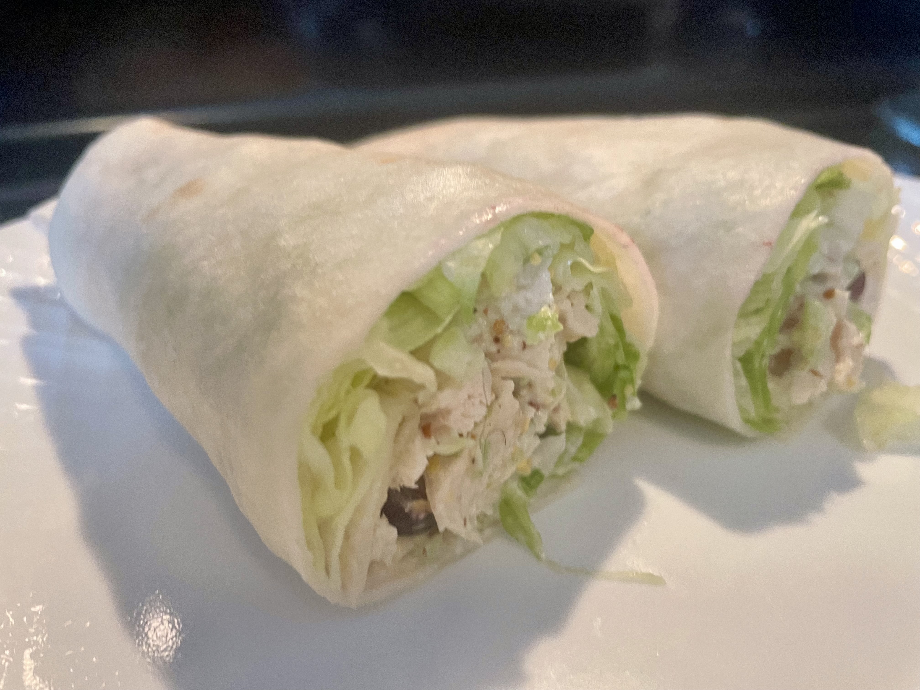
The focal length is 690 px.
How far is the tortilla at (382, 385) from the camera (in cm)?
14.5
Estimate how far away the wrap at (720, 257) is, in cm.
15.0
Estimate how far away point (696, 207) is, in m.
0.125
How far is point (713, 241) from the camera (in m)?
0.125
